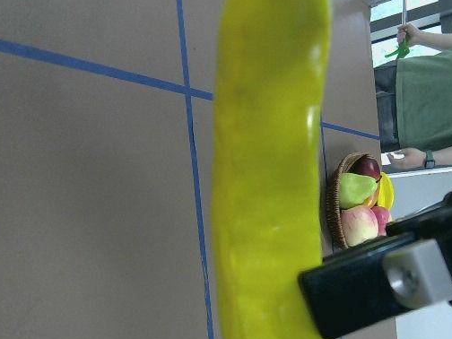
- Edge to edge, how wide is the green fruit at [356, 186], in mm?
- My estimate is 71 mm.
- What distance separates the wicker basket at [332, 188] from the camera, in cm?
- I'd estimate 82.2 cm.
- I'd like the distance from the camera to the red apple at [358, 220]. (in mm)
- Roughly 816 mm from the viewpoint.
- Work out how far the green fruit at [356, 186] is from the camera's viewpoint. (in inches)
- 32.1 in.
